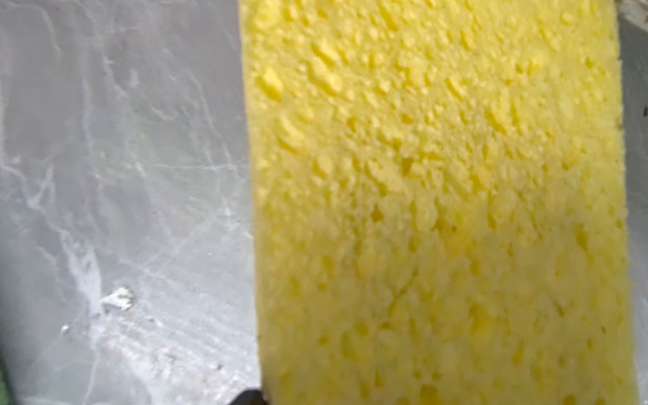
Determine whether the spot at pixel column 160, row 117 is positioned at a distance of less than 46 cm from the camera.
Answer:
yes
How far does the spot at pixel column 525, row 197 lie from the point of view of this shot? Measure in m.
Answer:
It's roughly 0.107 m from the lens.
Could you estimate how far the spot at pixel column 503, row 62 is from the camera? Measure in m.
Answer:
Around 0.105 m.
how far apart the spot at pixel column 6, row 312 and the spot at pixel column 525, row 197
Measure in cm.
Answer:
That's roughly 15.8 cm.
